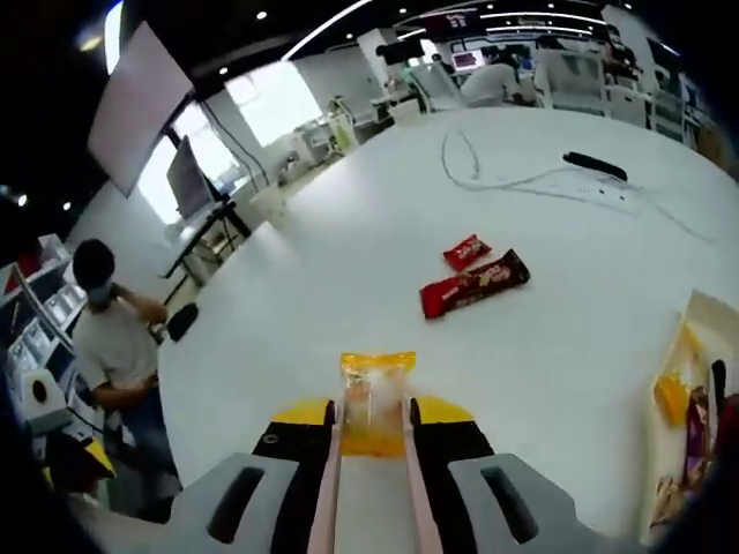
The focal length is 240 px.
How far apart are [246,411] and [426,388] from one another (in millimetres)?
187

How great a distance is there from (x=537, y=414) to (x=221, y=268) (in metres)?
0.637

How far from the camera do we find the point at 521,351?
0.490 ft

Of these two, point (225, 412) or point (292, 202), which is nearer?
point (225, 412)

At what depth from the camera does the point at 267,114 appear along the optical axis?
3.607 metres

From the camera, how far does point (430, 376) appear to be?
168mm

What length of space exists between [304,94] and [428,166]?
5.398m

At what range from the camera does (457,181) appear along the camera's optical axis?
334mm

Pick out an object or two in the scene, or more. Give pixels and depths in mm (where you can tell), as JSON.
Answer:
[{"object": "small yellow plastic snack packet", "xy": [374, 392], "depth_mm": 132}, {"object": "long red wrapper", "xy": [475, 283], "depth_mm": 190}, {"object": "pale shirt", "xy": [113, 346]}, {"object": "small red wrapper", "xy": [467, 249], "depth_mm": 219}, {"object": "round white table", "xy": [346, 277], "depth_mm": 284}, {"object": "pale shallow tray", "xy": [656, 459]}]

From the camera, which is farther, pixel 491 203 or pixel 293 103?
pixel 293 103

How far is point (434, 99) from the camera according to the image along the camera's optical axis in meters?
1.424

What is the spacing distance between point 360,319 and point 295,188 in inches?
159.09

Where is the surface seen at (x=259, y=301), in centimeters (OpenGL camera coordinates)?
(-16.8, -2.3, -33.2)

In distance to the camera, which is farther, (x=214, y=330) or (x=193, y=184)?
(x=193, y=184)

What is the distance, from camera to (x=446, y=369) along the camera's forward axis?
6.56 inches

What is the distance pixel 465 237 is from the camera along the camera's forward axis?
0.249 meters

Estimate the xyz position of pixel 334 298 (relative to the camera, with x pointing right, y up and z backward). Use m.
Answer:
(-0.043, -0.014, -0.269)

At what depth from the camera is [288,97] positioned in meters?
3.693
